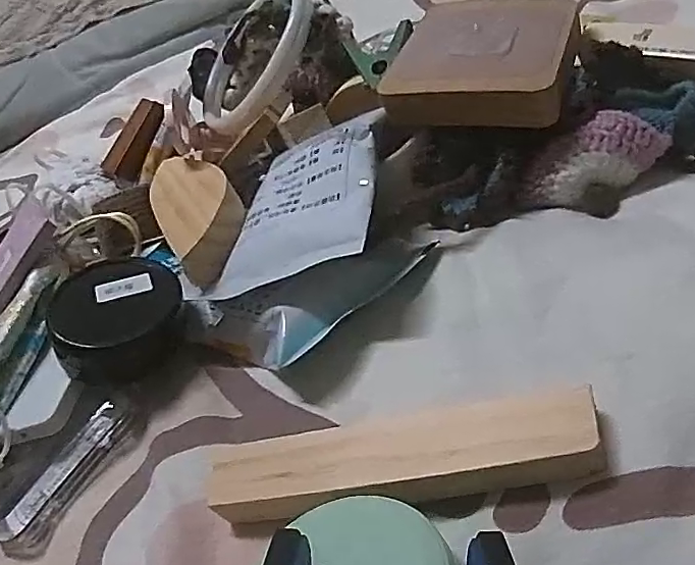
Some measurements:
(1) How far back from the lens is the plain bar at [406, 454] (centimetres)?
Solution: About 13.6 cm from the camera.
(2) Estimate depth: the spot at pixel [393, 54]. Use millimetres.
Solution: The depth is 241 mm.
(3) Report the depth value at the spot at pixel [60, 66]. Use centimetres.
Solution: About 76.8 cm from the camera.
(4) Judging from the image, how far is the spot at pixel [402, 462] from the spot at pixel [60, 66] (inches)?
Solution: Close to 32.5 in.
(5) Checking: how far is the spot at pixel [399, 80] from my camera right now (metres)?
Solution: Around 0.215 m.
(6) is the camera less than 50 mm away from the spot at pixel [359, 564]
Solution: No
